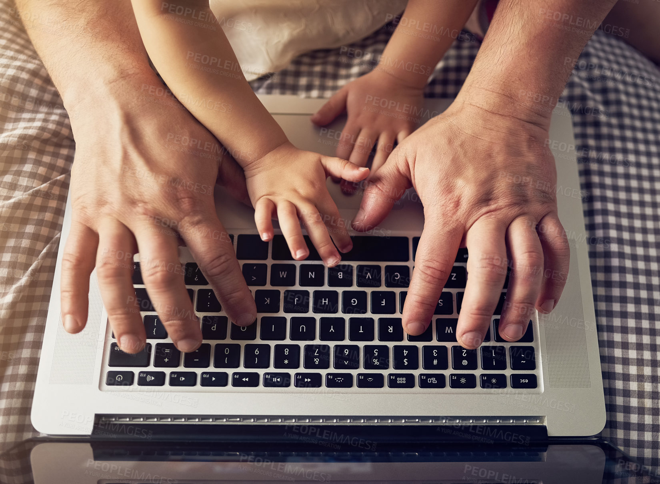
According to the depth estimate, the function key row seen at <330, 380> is 13 in from the camera.
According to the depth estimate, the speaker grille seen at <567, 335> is 13 in from the camera.
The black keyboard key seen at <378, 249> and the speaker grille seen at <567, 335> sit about 5 in from each other.
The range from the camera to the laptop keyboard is 13 in.
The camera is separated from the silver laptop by 13 in.
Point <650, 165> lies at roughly 17 in from the camera.
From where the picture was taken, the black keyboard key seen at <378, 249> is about 14 in away.
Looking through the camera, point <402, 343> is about 13 in away.
